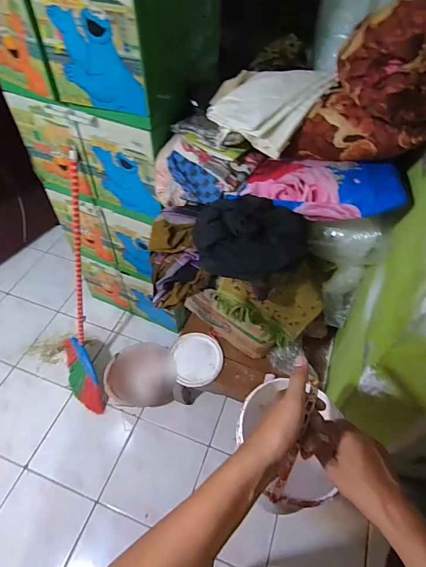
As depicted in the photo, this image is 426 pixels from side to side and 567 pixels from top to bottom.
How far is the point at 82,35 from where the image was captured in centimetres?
76.6

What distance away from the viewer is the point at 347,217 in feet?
2.520

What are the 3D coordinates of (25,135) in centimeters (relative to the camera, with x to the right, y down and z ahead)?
(-59.1, -47.0, 111.3)

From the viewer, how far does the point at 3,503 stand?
1.370 meters

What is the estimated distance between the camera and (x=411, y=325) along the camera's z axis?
1.831ft

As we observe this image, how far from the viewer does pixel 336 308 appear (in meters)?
1.109

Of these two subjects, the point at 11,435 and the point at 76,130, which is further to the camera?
the point at 11,435

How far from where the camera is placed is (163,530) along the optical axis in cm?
38.1

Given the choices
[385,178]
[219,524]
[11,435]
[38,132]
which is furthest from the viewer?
[11,435]

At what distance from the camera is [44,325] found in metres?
1.772

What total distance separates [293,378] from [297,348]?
74.9cm

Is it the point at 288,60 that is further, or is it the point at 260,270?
the point at 288,60

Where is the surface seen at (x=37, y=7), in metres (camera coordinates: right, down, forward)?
(-0.386, -0.608, 0.756)

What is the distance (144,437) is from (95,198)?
3.067 ft

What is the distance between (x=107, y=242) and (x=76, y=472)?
2.881 feet

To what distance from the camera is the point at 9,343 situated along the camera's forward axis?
1.728 metres

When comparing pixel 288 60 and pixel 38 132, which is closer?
pixel 38 132

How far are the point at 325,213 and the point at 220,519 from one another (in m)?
0.619

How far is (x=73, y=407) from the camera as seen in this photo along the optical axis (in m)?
1.542

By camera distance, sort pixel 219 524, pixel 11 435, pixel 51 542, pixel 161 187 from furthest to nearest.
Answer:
pixel 11 435 → pixel 51 542 → pixel 161 187 → pixel 219 524

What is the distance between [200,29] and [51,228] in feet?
5.162

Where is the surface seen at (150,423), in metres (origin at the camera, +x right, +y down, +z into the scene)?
(-0.249, 0.557, 1.479)

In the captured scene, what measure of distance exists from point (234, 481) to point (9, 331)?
5.564ft
